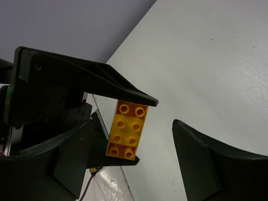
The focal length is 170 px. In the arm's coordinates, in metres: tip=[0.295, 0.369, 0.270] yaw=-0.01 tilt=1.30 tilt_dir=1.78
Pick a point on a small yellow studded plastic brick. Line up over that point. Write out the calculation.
Small yellow studded plastic brick: at (126, 129)
Spot straight below the gripper: (143, 126)
Offset right in the image: about -0.017 m
Offset up in the image: about -0.002 m
Image right, in the arm's axes = (cos(yaw), sin(yaw)) = (cos(-0.01), sin(-0.01)) = (1.000, -0.010)
Image up, in the arm's axes = (-sin(yaw), cos(yaw)) = (0.010, 1.000)
Move = offset right * image right + offset up * image up = -0.017 * (1.000, -0.010) + (-0.002) * (0.010, 1.000) = (-0.017, -0.002) m
New position = tip + move = (0.295, 0.369) + (-0.017, -0.002) = (0.278, 0.367) m
Length of the move = sqrt((-0.017)^2 + (-0.002)^2) = 0.017 m
Already lined up (within 0.02 m)? 0.017 < 0.02, so yes
